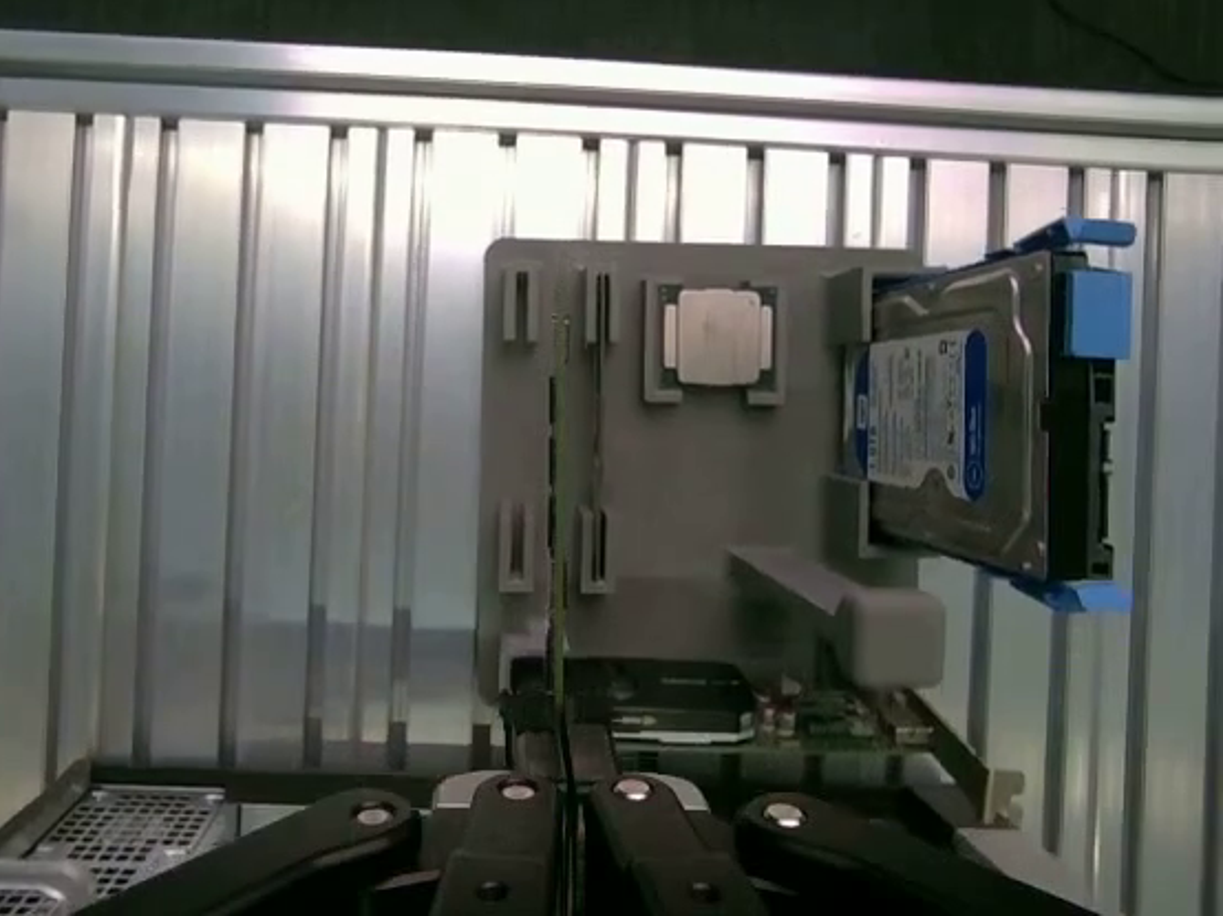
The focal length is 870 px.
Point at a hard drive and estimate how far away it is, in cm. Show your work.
Location: (981, 402)
Endpoints: (972, 562), (994, 260)
Apparent size = sqrt((994 - 972)^2 + (562 - 260)^2) = 303 px
True size ≈ 10.3 cm
Depth = focal length * true size / apparent size = 870 * 10.3 / 303 = 29.6 cm
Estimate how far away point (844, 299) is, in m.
0.388
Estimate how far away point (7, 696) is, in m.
0.399
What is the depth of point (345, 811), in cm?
9.9
